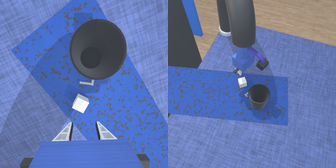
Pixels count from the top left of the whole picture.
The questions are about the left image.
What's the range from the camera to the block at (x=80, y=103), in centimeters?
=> Approx. 20.8 cm
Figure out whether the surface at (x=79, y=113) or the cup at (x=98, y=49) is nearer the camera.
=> The cup at (x=98, y=49)
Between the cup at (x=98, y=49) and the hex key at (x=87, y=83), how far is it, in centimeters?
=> Approx. 8.7 cm
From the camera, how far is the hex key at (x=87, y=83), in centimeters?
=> Approx. 22.4 cm
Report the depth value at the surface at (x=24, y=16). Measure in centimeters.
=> Approx. 19.6 cm
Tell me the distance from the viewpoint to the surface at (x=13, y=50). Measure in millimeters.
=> Approx. 208 mm
